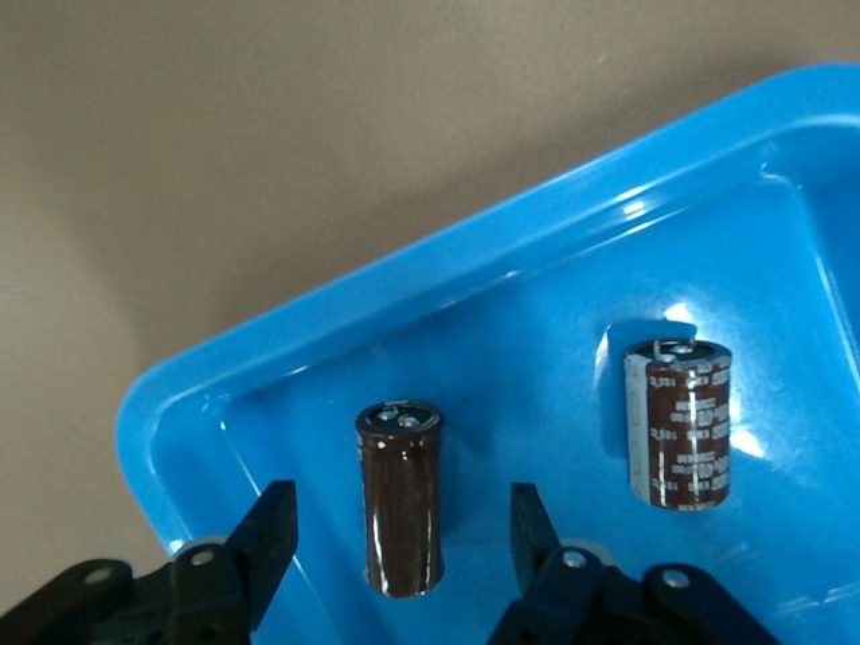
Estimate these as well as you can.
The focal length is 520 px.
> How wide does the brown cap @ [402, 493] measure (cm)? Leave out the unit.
2.5
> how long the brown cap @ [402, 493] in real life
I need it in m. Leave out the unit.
0.067
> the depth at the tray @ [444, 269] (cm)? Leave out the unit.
14.5
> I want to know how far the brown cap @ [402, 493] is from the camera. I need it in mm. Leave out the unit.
168
